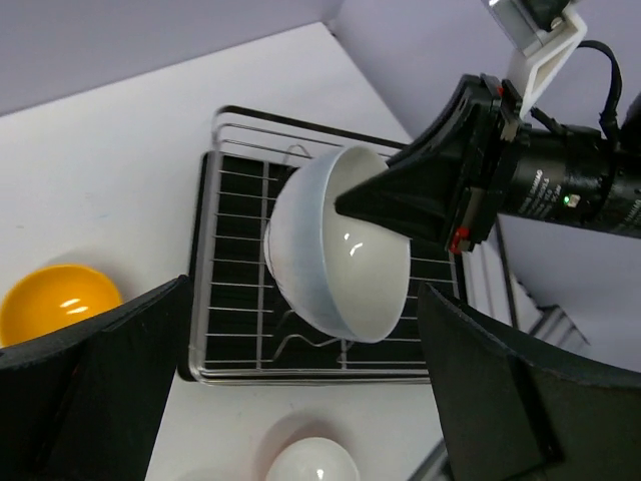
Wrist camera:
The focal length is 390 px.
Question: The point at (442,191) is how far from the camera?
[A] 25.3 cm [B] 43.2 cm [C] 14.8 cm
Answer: A

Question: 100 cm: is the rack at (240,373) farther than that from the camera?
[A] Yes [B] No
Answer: B

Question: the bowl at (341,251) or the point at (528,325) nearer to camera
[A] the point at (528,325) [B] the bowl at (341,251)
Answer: B

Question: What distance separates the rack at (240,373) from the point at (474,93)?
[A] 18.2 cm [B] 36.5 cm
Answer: B

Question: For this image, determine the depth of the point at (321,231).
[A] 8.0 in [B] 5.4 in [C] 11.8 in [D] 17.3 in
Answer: A

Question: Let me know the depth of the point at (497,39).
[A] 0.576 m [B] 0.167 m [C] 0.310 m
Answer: A

